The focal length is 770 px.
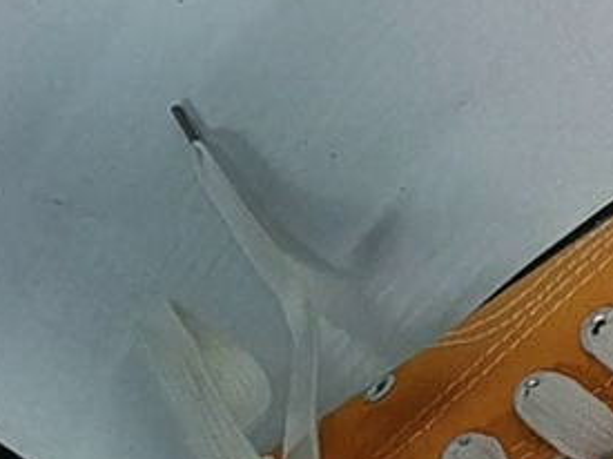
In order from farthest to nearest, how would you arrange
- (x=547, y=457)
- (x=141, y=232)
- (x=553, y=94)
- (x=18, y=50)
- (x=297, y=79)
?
(x=18, y=50)
(x=141, y=232)
(x=297, y=79)
(x=553, y=94)
(x=547, y=457)

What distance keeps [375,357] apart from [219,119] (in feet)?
0.31

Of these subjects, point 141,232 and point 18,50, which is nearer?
point 141,232

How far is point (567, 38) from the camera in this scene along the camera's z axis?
0.19m

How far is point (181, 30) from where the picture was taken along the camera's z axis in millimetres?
260

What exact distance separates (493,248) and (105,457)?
148mm

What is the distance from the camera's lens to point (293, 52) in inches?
9.17

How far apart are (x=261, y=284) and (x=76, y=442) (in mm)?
94

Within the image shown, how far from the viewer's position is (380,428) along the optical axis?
0.495 ft

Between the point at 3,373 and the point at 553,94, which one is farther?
the point at 3,373

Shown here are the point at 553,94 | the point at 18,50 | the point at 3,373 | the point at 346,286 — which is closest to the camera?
the point at 553,94

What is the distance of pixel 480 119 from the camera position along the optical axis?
0.647 feet

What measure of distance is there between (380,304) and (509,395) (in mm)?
70

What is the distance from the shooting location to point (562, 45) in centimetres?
18.8

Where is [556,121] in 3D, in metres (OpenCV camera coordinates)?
(0.063, -0.027, 0.186)

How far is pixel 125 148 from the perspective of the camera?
0.27 metres

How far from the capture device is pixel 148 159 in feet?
0.85

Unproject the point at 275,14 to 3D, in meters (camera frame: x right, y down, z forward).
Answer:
(-0.009, -0.069, 0.239)

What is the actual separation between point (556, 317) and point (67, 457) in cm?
18.8

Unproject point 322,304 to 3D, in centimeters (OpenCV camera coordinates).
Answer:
(0.4, 2.1, 21.3)

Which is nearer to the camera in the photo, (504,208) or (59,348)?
(504,208)

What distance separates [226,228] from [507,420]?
124 mm

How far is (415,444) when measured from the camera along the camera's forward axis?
0.14 metres
